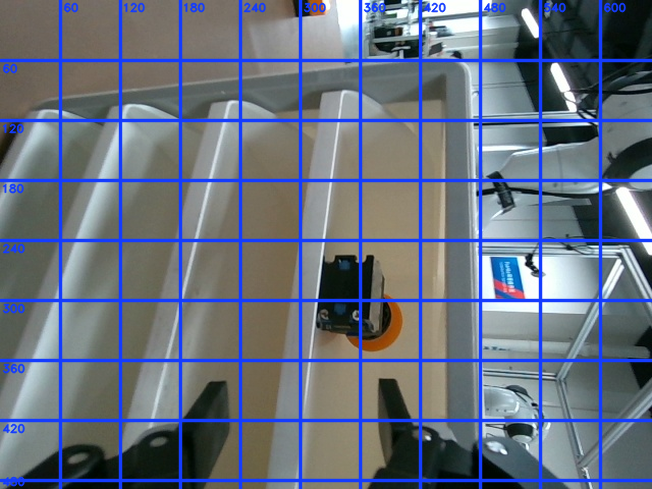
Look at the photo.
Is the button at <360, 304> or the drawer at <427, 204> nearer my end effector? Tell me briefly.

the button

